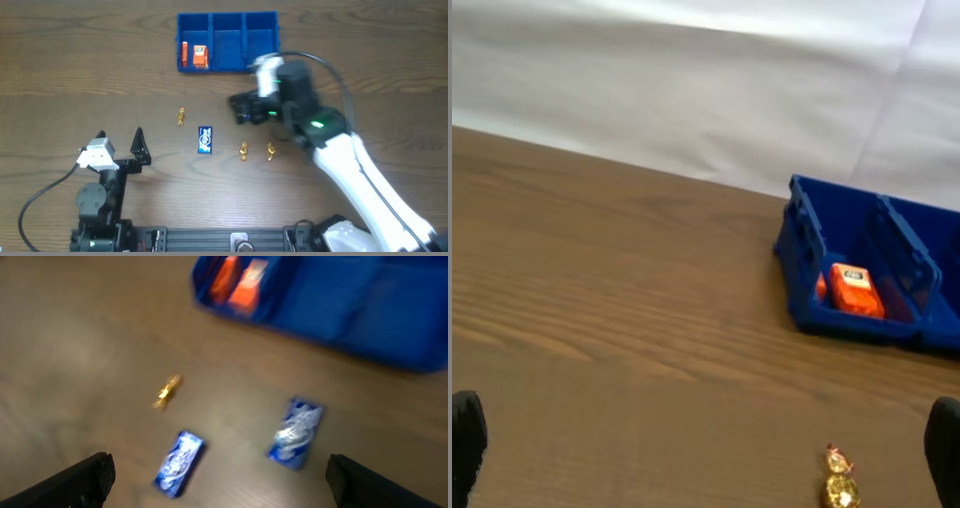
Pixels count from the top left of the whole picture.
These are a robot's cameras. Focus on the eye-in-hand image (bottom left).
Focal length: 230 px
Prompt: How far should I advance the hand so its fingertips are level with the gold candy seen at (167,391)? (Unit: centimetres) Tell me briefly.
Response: Estimated 21.7 centimeters.

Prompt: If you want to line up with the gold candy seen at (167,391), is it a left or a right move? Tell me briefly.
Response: Left.

